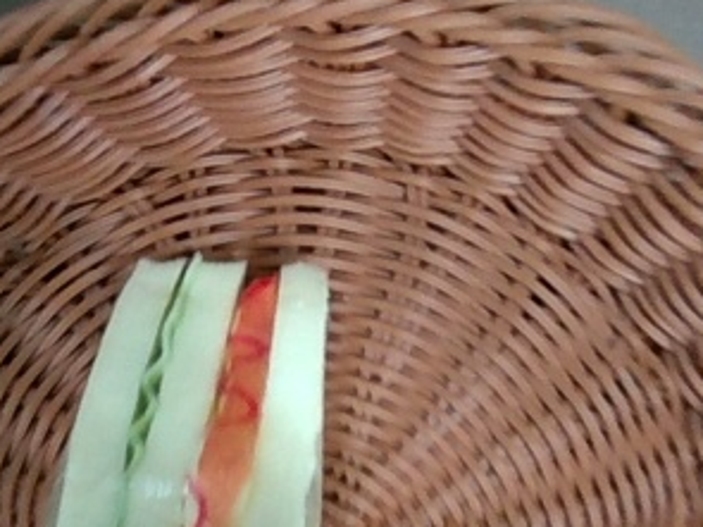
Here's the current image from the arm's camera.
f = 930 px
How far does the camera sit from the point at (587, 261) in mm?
Seen from the camera, the point at (587, 261) lies at a depth of 233 millimetres.
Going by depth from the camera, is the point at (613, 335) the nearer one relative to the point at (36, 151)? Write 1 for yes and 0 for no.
0
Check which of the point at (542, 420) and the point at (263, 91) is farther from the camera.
In this photo, of the point at (542, 420) and the point at (263, 91), the more distant one is the point at (542, 420).
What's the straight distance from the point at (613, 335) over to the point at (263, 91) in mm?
The segment joining the point at (613, 335) and the point at (263, 91) has a length of 107 millimetres.
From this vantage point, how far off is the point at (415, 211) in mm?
The estimated depth of the point at (415, 211) from the camera is 228 millimetres.
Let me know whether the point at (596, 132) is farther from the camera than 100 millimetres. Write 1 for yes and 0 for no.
1
